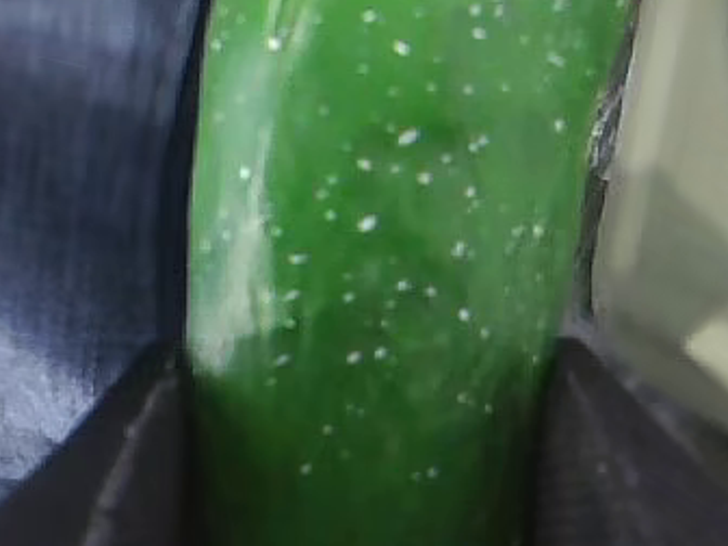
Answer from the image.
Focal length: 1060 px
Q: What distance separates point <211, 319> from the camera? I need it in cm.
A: 10.2 cm
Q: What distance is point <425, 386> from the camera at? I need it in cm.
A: 9.7 cm
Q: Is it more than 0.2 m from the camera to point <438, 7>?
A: no
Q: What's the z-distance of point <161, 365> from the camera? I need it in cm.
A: 11.0 cm
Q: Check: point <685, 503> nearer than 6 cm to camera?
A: no
